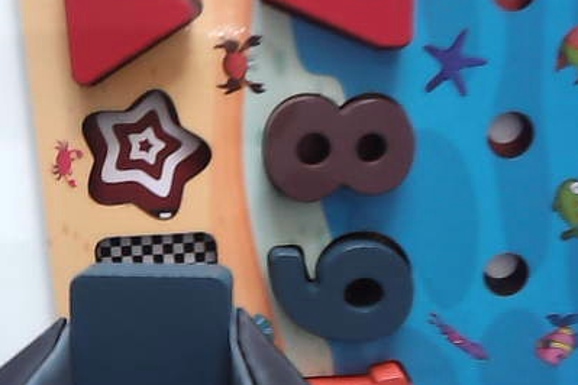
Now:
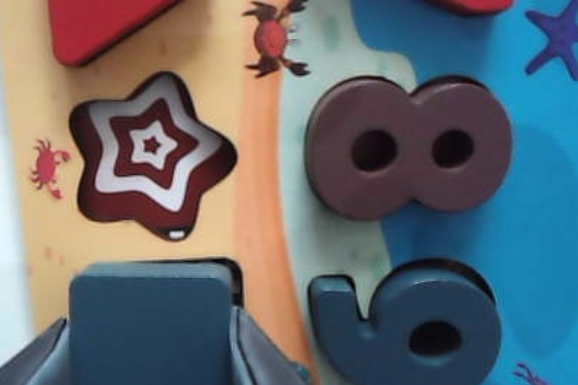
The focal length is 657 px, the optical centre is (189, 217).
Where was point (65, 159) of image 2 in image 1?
[79, 156]
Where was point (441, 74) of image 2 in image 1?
[362, 92]
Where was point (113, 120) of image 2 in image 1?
[116, 126]
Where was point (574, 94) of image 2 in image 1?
[462, 107]
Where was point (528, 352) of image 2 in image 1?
[436, 304]
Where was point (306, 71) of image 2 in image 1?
[262, 89]
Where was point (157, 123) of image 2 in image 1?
[149, 129]
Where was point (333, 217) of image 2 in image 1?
[285, 200]
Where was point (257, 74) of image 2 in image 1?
[225, 92]
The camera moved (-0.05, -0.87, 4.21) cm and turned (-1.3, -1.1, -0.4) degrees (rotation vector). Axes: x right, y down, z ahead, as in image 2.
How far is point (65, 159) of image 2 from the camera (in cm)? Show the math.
Match in image 1: (79, 156)
Lens distortion: small
Without the rotation = (79, 156) rotated by (1.3, 1.1, 0.4) degrees = (92, 140)
Disparity in x = 92 - 65 = 27 px
Pixels from centre = 92 - 189 = -97 px
Depth = (focal length · move right - pixels from centre · move ahead) / disparity = (657 · (-0.05) - (-97) · 4.21) / 27 = (-32.85 - (-408.37)) / 27 = 375.52 / 27 = 13.9 cm
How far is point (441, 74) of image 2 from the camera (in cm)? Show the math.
Match in image 1: (362, 92)
Lens distortion: small
Without the rotation = (362, 92) rotated by (1.3, 1.1, 0.4) degrees = (377, 77)
Disparity in x = 377 - 441 = -64 px
Pixels from centre = 377 - 189 = 188 px
Depth = (focal length · move right - pixels from centre · move ahead) / disparity = (657 · (-0.05) - 188 · 4.21) / (-64) = (-32.85 - 791.48) / (-64) = -824.33 / (-64) = 12.9 cm
